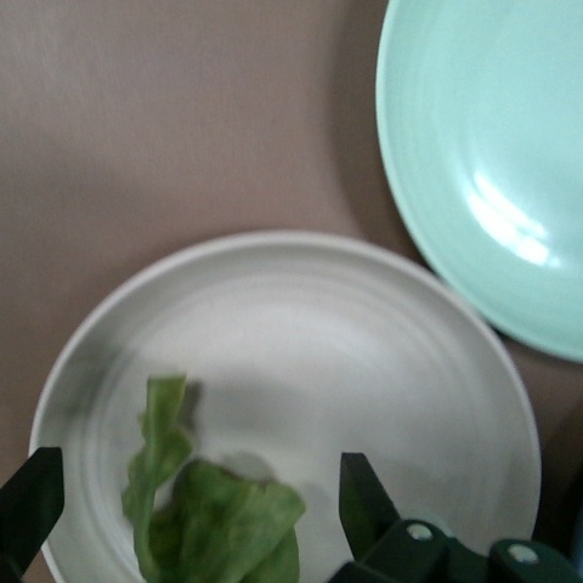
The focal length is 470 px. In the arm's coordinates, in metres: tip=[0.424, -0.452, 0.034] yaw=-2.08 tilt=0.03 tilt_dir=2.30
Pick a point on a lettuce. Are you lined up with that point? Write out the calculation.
Lettuce: pixel (224, 527)
Going straight down, the gripper lands at: (208, 435)
Error right in the image ≈ 0.007 m
Error up in the image ≈ -0.029 m
Image right, in the arm's axes = (cos(yaw), sin(yaw)) = (cos(-2.08), sin(-2.08)) = (-0.487, -0.873)
Image up, in the arm's axes = (-sin(yaw), cos(yaw)) = (0.873, -0.487)
Move = error right · image right + error up · image up = 0.007 · (-0.487, -0.873) + (-0.029) · (0.873, -0.487) = (-0.029, 0.008) m
New position = tip + move = (0.424, -0.452) + (-0.029, 0.008) = (0.395, -0.444) m
Length of the move = √((-0.029)² + 0.008²) = 0.030 m
Lined up (within 0.02 m)? 0.030 ≥ 0.02, so no
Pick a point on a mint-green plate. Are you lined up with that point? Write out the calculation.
Mint-green plate: pixel (497, 90)
Going straight down, the gripper lands at: (208, 435)
Error right in the image ≈ 0.112 m
Error up in the image ≈ 0.136 m
Image right, in the arm's axes = (cos(yaw), sin(yaw)) = (cos(-2.08), sin(-2.08)) = (-0.487, -0.873)
Image up, in the arm's axes = (-sin(yaw), cos(yaw)) = (0.873, -0.487)
Move = error right · image right + error up · image up = 0.112 · (-0.487, -0.873) + 0.136 · (0.873, -0.487) = (0.064, -0.164) m
New position = tip + move = (0.424, -0.452) + (0.064, -0.164) = (0.488, -0.616) m
Length of the move = √(0.064² + (-0.164)²) = 0.176 m
Lined up (within 0.02 m)? 0.176 ≥ 0.02, so no
